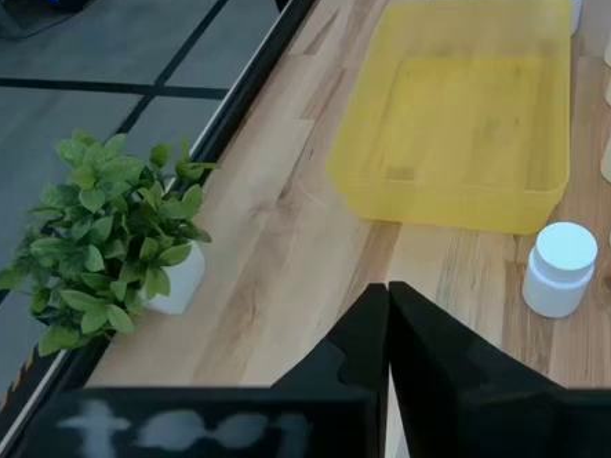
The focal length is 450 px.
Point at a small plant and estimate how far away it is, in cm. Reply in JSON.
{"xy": [113, 232], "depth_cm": 32.0}
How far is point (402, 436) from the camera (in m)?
0.308
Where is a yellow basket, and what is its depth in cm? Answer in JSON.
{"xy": [450, 153], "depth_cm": 43.4}
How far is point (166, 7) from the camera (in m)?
2.428
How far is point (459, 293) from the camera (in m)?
0.352
